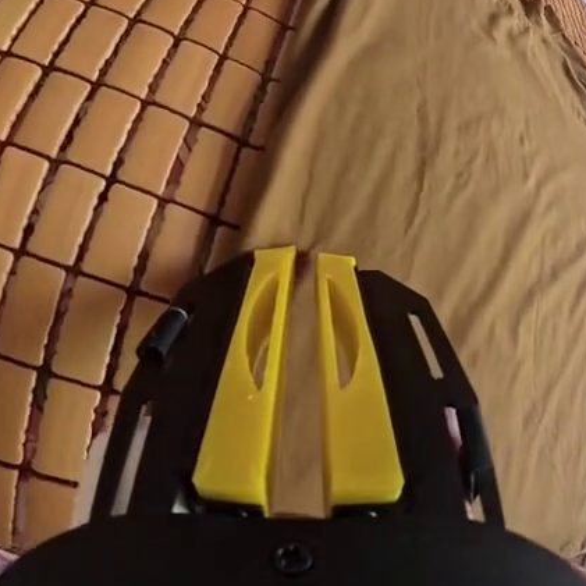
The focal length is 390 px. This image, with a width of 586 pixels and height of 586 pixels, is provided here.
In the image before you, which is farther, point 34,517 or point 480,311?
point 480,311

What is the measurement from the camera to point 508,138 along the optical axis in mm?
291

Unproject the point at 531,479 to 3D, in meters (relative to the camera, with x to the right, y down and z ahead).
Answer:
(0.193, 0.159, 0.270)

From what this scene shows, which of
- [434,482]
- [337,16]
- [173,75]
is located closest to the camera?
[434,482]

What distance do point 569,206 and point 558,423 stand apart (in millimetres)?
213

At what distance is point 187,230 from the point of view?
0.173 m

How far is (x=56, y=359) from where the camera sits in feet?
0.477

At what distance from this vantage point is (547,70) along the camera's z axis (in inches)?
13.91

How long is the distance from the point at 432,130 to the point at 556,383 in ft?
0.786

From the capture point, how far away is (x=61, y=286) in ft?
0.488

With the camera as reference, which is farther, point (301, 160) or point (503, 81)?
point (503, 81)

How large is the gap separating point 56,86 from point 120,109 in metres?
0.034

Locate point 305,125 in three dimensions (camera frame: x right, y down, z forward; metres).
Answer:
(0.006, -0.090, 0.199)

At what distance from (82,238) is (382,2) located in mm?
265

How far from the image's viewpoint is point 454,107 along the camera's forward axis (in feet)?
0.862

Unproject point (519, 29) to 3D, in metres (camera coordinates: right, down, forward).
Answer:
(0.261, -0.296, 0.337)

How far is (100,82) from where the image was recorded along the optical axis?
0.519 ft

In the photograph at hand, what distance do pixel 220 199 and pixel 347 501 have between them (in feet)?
0.489

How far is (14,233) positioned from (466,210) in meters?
0.267

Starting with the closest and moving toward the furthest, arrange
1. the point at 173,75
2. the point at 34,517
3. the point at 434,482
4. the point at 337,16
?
the point at 434,482 → the point at 34,517 → the point at 173,75 → the point at 337,16

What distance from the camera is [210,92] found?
0.182 metres

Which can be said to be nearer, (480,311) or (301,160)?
(301,160)

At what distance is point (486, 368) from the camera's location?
250 millimetres
